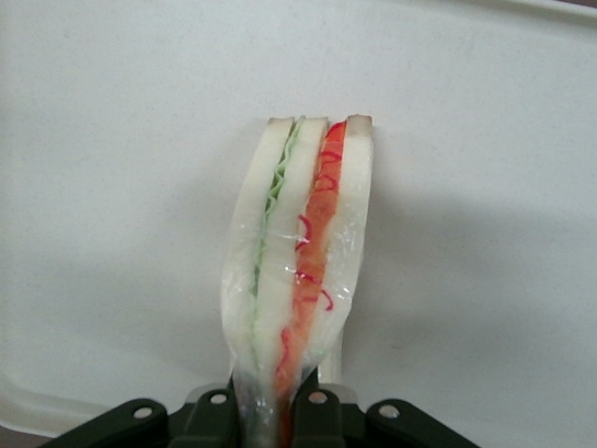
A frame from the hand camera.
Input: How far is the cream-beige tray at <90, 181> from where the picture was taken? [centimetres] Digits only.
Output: 21.8
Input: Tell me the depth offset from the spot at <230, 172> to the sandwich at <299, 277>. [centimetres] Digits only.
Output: -7.5
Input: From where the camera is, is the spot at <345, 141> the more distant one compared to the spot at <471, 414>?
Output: no
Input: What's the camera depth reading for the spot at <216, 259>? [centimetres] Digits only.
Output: 22.2
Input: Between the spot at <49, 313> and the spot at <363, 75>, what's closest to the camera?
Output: spot at <363, 75>
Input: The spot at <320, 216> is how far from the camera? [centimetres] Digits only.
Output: 14.7
